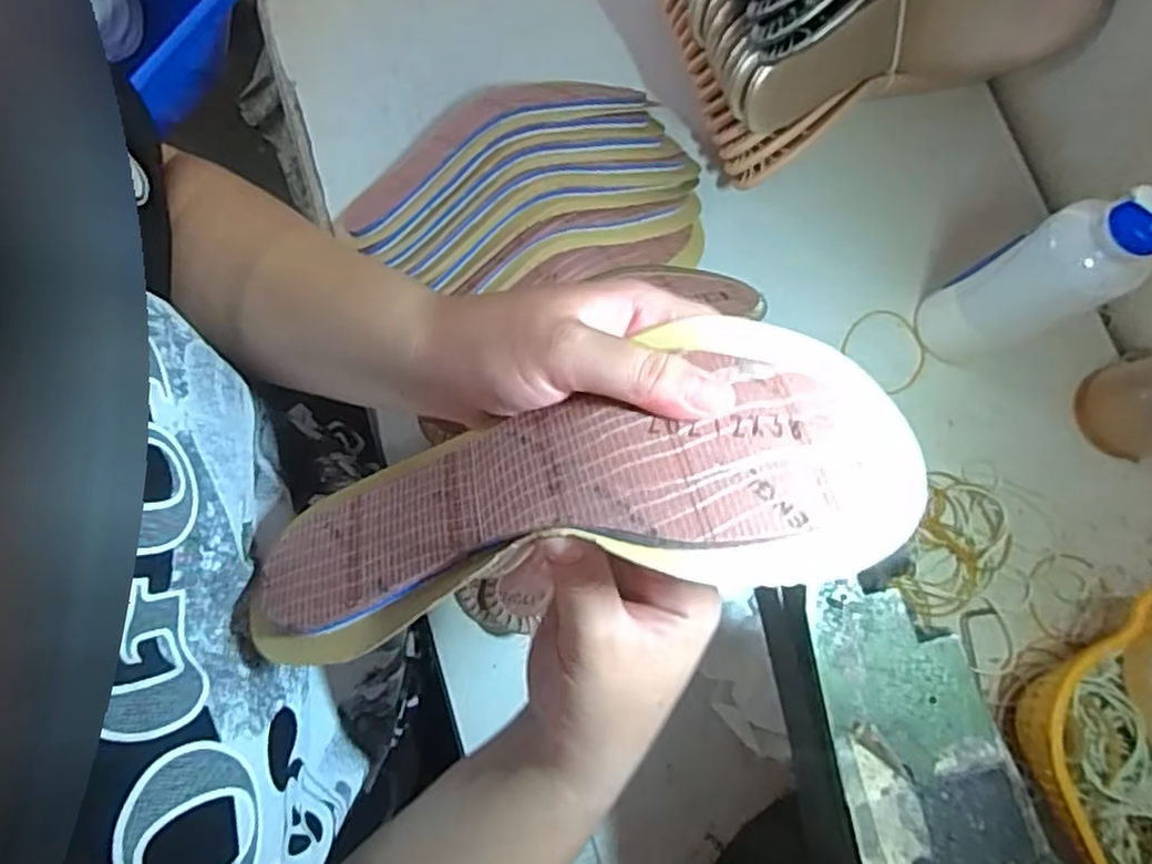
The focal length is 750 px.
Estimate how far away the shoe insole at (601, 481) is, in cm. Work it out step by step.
Edge pixels: (247, 596), (929, 481)
Real size ≈ 25.0 cm
Size in pixels = √((929 - 247)² + (596 - 481)²) = 692 px
Distance from the camera = focal length · real size / size in pixels = 750 · 25.0 / 692 = 27.1 cm
